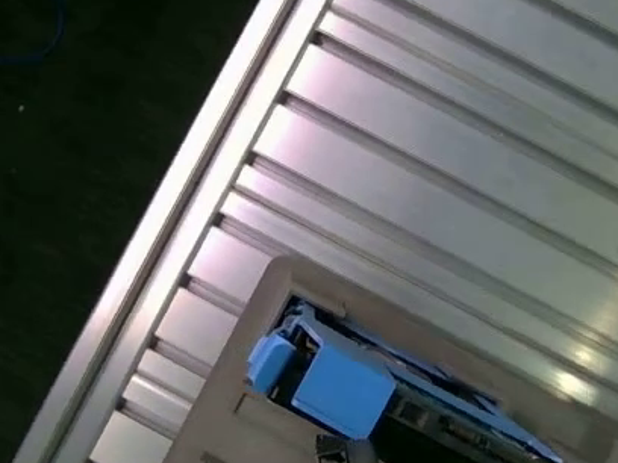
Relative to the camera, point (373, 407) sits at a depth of 18.3 centimeters.
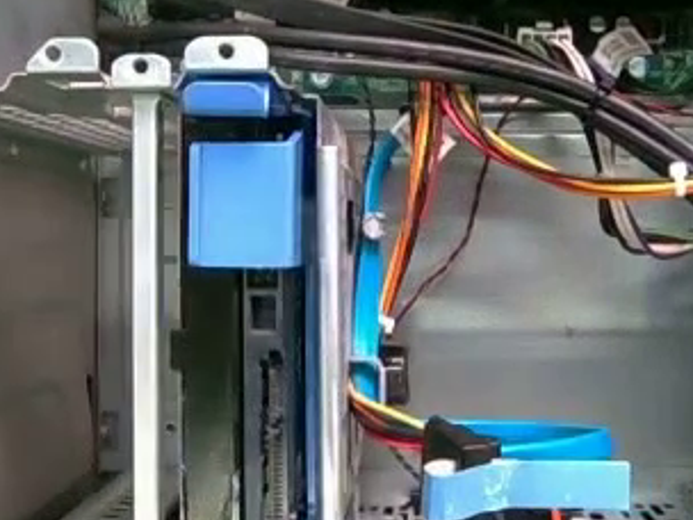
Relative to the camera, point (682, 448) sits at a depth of 33.5 centimeters.
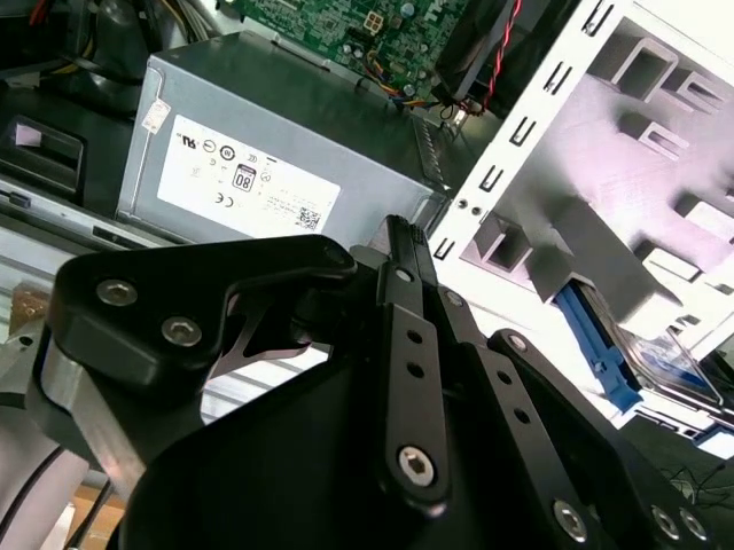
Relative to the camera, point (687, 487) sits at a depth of 186.9 centimeters.
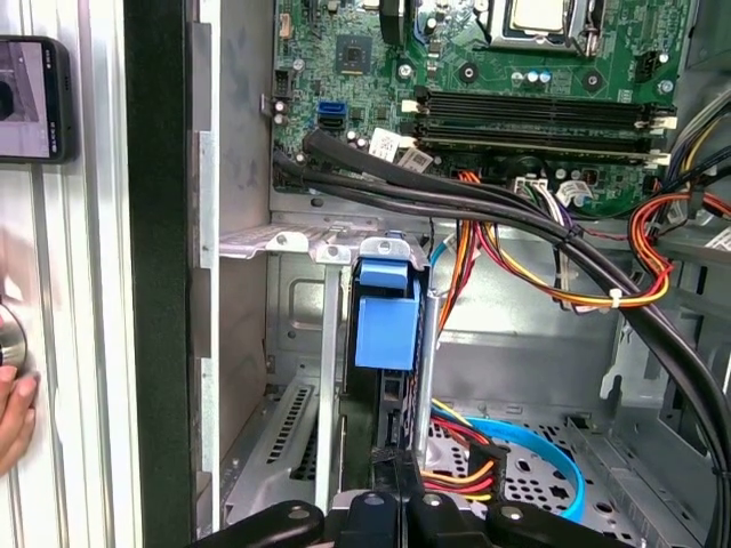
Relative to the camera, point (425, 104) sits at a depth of 26.9 centimeters.
